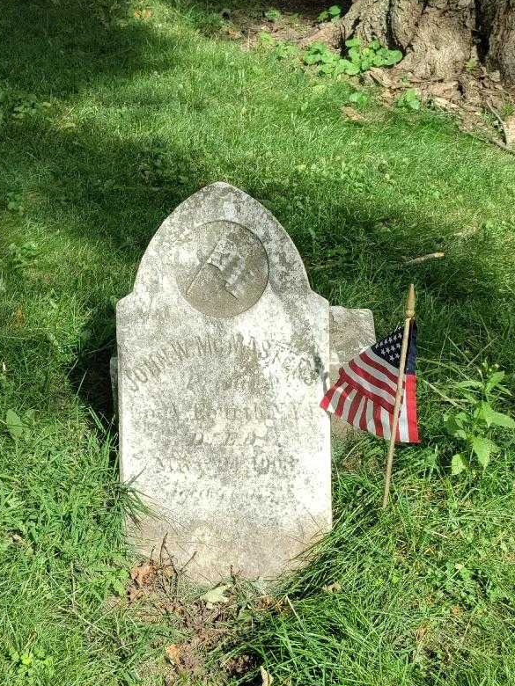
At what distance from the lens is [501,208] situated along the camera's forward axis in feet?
16.0

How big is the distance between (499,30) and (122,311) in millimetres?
4169

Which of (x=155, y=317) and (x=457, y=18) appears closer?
(x=155, y=317)

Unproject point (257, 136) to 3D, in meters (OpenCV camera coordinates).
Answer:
(0.00, -1.33, 5.40)

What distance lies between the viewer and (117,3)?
7212 mm

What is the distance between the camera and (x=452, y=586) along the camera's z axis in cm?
291

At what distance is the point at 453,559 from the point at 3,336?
85.8 inches

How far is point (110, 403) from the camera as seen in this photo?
3545mm

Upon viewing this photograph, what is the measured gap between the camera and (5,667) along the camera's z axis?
267cm

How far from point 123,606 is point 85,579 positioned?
0.56 ft

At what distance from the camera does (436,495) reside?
10.5 feet

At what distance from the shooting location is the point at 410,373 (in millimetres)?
2809

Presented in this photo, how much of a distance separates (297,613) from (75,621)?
782 mm

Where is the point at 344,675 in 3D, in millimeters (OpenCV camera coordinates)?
(281, 1069, 2636)

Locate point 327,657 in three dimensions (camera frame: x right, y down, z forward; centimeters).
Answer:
(23, 103, 268)

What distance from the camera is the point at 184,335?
3.02m

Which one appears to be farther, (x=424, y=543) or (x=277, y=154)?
(x=277, y=154)

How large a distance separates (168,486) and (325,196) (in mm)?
2331

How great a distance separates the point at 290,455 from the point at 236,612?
0.62 m

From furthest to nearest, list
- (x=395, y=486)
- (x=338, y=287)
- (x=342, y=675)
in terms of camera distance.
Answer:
1. (x=338, y=287)
2. (x=395, y=486)
3. (x=342, y=675)

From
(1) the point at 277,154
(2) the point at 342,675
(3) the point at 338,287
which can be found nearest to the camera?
(2) the point at 342,675

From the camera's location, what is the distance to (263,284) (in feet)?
9.86

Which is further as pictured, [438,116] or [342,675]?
[438,116]
